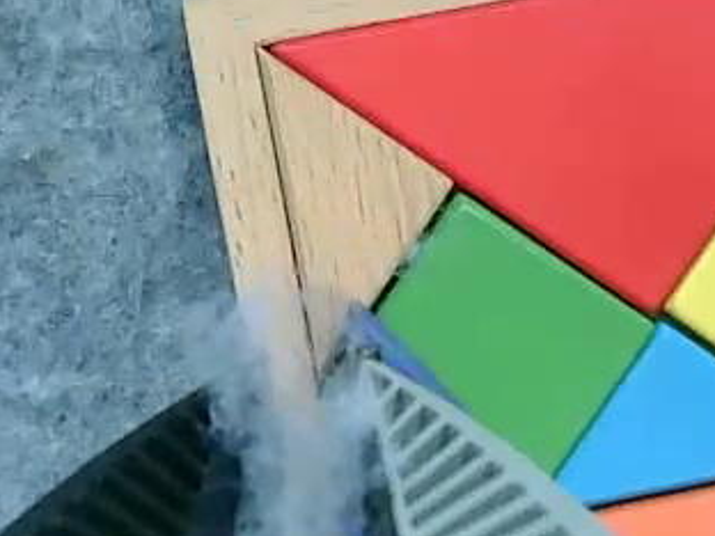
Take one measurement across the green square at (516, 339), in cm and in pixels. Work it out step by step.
Actual size ≈ 3.5 cm
Opposite edges: (408, 265), (605, 400)
Size in pixels = √((605 − 408)² + (400 − 265)²) = 239 px
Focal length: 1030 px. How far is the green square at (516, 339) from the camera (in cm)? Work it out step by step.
Distance = focal length × actual size / size in pixels = 1030 × 3.5 / 239 = 15.1 cm
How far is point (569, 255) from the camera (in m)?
0.15
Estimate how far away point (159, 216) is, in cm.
15.6
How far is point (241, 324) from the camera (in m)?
0.15
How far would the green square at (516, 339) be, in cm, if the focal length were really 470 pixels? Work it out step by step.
Distance = focal length × actual size / size in pixels = 470 × 3.5 / 239 = 6.9 cm
